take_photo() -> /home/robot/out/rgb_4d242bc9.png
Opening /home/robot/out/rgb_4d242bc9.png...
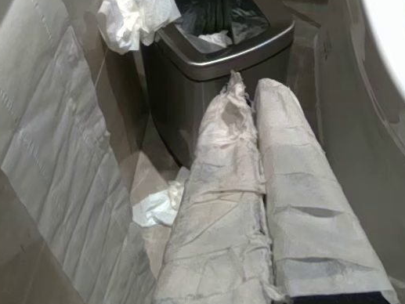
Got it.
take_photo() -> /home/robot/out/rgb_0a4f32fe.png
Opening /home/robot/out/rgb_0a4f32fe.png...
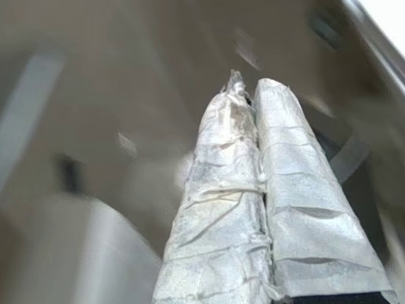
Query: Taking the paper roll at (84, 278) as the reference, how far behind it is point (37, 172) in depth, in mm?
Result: 128 mm
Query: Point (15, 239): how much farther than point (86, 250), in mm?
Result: 76 mm
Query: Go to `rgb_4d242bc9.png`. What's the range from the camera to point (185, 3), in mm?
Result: 799 mm
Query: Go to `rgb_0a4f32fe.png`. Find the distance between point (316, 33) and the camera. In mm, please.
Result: 1109 mm
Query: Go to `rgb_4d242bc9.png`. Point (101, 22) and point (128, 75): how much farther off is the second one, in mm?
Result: 151 mm
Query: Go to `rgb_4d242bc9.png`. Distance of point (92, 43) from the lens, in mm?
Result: 635 mm
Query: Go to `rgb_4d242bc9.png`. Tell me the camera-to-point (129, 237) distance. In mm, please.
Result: 469 mm
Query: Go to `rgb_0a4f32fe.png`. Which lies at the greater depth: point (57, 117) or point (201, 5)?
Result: Point (201, 5)
